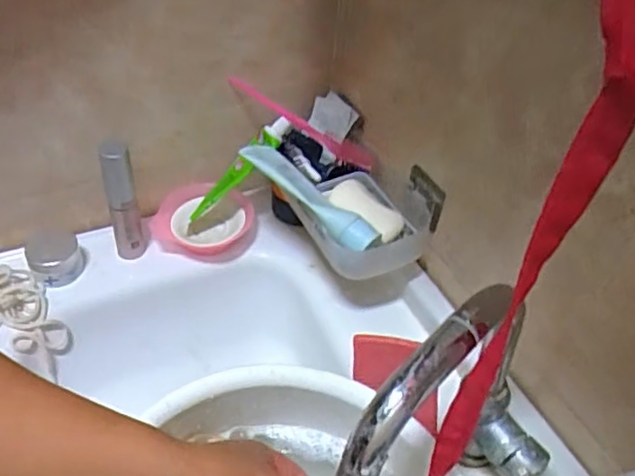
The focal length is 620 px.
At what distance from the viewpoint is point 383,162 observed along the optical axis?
2.283 feet

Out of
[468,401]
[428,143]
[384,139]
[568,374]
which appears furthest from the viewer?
[384,139]

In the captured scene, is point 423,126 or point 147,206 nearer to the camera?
point 423,126

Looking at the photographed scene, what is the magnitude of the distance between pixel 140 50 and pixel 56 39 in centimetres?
8.6

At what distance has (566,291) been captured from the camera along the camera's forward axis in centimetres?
52.8

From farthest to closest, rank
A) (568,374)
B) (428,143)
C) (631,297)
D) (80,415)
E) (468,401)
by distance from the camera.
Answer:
(428,143) > (568,374) > (631,297) > (468,401) > (80,415)

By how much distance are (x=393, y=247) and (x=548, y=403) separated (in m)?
0.193

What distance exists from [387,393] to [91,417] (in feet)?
0.587

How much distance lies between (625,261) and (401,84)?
11.29 inches

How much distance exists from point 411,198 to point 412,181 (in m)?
0.019

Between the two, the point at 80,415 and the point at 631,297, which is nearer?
the point at 80,415

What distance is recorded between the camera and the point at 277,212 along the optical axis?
773 millimetres

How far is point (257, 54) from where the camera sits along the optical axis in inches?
27.37

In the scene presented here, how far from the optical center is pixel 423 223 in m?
0.648

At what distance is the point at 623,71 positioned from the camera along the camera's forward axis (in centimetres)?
25.0

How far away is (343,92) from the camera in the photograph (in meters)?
0.736

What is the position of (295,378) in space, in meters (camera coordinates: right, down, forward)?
(-0.019, 0.123, 0.544)

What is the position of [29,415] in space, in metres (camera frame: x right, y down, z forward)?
(-0.168, 0.104, 0.349)

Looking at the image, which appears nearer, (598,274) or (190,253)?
(598,274)

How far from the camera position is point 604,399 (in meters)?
0.509

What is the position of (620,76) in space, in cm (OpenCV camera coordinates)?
(11.8, -6.4, 25.3)

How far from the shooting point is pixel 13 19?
543 millimetres

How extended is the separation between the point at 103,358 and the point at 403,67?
0.453 m
